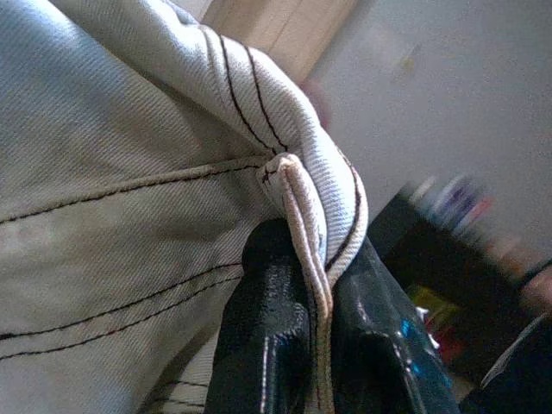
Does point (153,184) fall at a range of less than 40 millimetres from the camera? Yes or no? No.
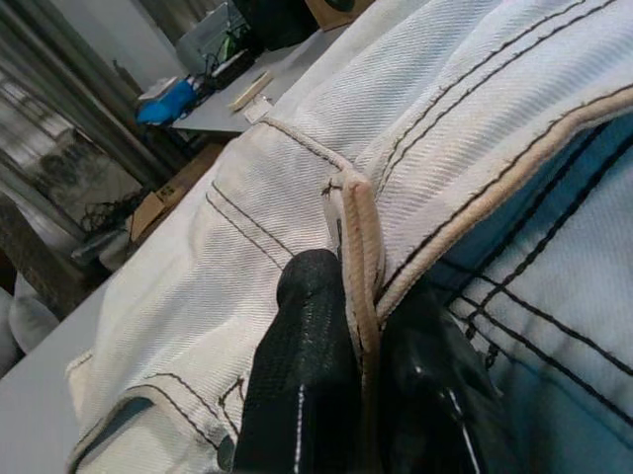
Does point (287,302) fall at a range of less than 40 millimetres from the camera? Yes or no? No.
